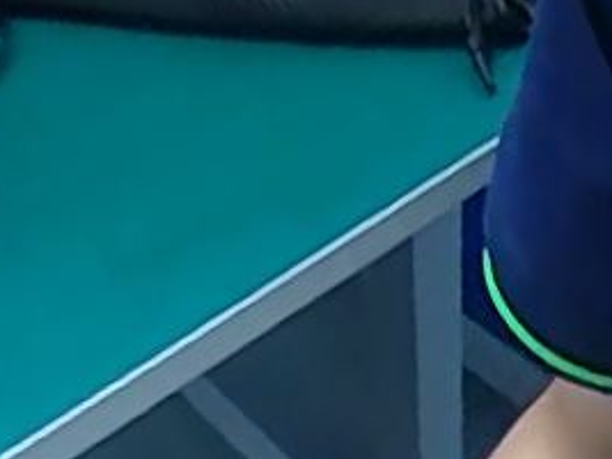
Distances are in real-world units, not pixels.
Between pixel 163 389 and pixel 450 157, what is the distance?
0.469 ft

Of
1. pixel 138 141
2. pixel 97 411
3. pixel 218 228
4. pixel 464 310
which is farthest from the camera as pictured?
pixel 464 310

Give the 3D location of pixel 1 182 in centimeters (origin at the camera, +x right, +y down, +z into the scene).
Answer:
(-12.5, -1.9, 52.1)

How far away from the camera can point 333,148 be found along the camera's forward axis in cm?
50.7

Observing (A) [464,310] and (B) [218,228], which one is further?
(A) [464,310]

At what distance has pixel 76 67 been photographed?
22.17 inches

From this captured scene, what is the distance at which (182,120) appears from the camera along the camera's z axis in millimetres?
534

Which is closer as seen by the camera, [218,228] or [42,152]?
[218,228]

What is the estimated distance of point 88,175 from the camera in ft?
1.709

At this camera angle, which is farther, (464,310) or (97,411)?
(464,310)

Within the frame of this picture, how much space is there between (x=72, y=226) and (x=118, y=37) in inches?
4.46

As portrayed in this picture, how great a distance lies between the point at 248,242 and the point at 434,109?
10.8 centimetres

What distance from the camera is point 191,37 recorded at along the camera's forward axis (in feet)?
1.845

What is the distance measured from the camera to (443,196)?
501 mm

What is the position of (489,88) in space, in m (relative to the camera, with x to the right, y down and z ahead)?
(0.076, -0.059, 0.538)

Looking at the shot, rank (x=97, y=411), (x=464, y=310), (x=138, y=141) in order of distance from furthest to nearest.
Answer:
(x=464, y=310), (x=138, y=141), (x=97, y=411)

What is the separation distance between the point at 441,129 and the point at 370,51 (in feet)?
0.176

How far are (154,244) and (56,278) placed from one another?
40mm

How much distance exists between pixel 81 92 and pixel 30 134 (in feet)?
0.100

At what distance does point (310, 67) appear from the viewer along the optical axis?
21.42 inches

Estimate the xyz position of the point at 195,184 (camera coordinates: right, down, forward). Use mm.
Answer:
(-43, -18, 504)

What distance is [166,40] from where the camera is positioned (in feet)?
1.851

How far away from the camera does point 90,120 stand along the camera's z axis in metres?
0.538
